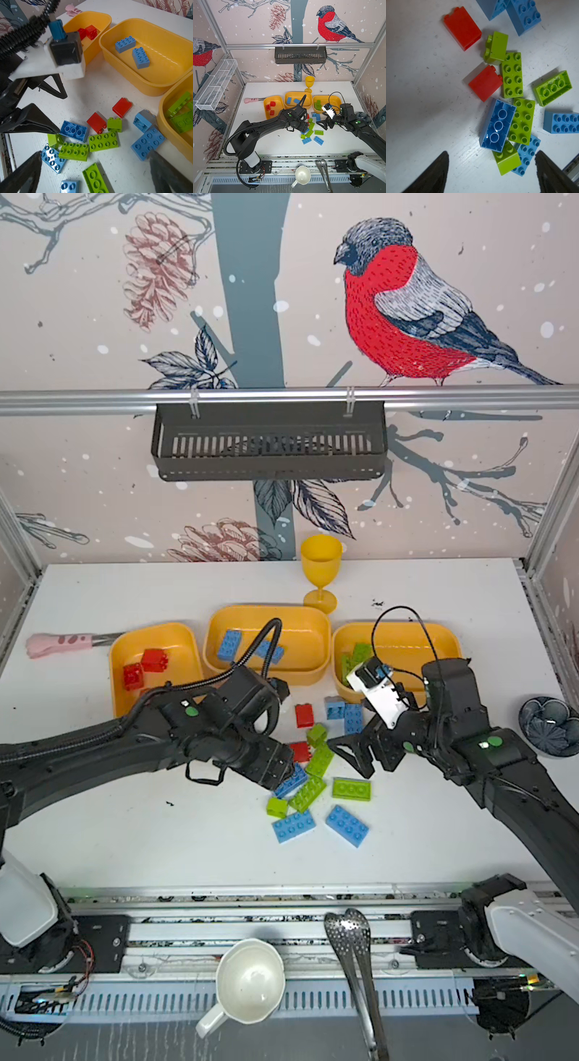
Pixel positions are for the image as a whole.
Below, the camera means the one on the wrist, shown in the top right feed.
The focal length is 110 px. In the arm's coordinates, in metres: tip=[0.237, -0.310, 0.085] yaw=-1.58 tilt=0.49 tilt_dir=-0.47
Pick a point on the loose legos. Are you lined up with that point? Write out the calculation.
Loose legos: pixel (521, 120)
Where the gripper would land: (481, 131)
Offset right in the picture ≈ 0.062 m
Offset up in the picture ≈ 0.012 m
Picture right, in the arm's axes = (cos(yaw), sin(yaw)) = (cos(-1.58), sin(-1.58)) = (-0.009, -1.000)
Picture up, in the arm's axes = (-sin(yaw), cos(yaw)) = (1.000, -0.009)
Move = offset right × picture right + offset up × picture up = 0.062 × (-0.009, -1.000) + 0.012 × (1.000, -0.009) = (0.011, -0.062) m
Target = tip + move = (0.237, -0.310) + (0.011, -0.062) = (0.248, -0.372) m
Length of the move = √(0.011² + (-0.062)²) = 0.063 m
Lined up (within 0.02 m)? 0.063 ≥ 0.02, so no
